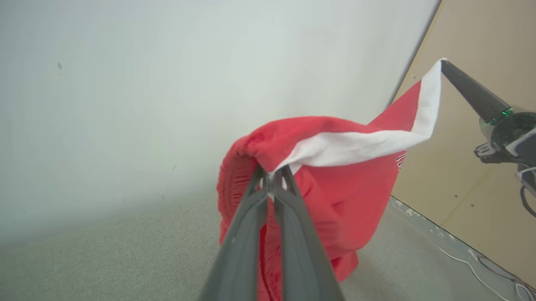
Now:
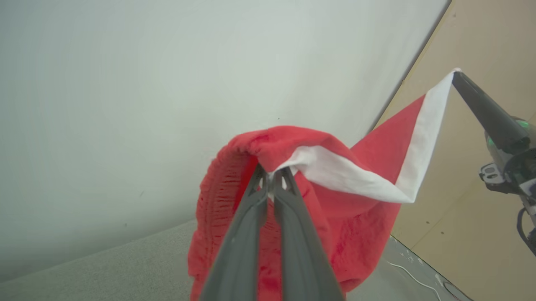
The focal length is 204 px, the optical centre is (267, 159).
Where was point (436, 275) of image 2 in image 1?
[469, 250]
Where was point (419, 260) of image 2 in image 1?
[451, 236]
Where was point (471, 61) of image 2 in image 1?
[484, 23]
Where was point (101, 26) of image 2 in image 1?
[133, 24]
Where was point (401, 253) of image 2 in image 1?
[430, 229]
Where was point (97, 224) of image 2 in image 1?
[139, 197]
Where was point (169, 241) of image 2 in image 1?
[199, 206]
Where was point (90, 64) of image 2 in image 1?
[126, 56]
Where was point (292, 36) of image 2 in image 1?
[294, 17]
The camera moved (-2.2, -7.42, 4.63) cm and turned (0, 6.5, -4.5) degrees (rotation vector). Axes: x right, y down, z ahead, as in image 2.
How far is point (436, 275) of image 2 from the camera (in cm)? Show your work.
In image 1: (469, 250)
Lens distortion: too large to triangulate
Estimated depth ~ 94.7 cm
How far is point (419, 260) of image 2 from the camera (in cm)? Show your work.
In image 1: (451, 236)
Lens distortion: too large to triangulate
Estimated depth ~ 101.5 cm
